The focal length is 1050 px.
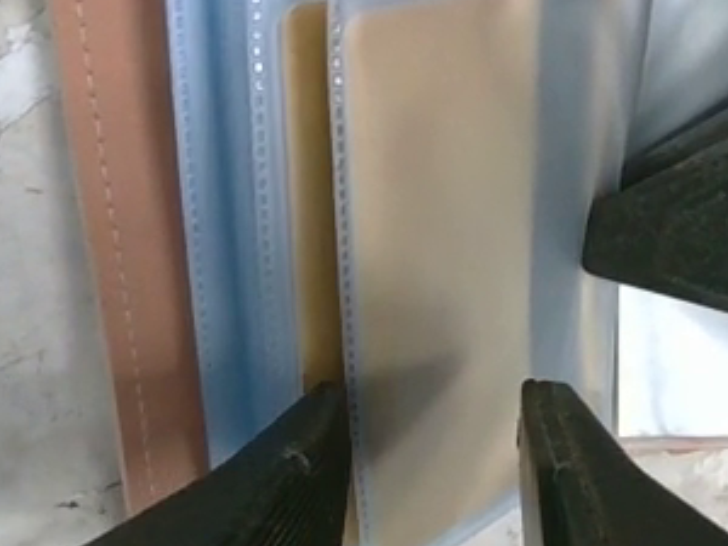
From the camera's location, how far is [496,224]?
0.522ft

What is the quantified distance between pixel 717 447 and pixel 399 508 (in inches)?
3.47

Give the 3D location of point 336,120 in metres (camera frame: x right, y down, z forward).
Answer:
(-0.003, -0.020, 0.136)

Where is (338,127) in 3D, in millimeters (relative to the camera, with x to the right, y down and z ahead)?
(-3, -19, 137)

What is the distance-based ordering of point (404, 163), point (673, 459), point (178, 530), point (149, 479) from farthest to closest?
point (673, 459)
point (149, 479)
point (404, 163)
point (178, 530)

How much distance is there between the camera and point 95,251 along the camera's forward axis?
150 millimetres

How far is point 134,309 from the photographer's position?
0.155 meters

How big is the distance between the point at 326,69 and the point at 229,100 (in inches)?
0.53

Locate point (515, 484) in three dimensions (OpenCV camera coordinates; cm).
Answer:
(2.7, 3.7, 18.4)

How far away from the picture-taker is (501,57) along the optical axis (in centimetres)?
14.7

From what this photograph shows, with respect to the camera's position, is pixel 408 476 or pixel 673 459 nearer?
pixel 408 476

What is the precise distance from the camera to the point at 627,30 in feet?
0.525

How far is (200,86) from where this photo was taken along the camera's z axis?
138 millimetres

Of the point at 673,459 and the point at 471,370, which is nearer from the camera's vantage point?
the point at 471,370

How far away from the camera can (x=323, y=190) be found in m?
0.145

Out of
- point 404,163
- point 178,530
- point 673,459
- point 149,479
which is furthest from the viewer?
point 673,459

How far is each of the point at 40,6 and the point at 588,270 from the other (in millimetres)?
92

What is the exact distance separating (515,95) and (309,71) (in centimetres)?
3.2

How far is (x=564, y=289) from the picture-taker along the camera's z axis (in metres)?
0.177

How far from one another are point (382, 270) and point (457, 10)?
1.46 inches

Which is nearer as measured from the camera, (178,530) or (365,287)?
(178,530)

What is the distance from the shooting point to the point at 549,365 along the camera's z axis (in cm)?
18.2

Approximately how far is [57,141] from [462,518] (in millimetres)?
89
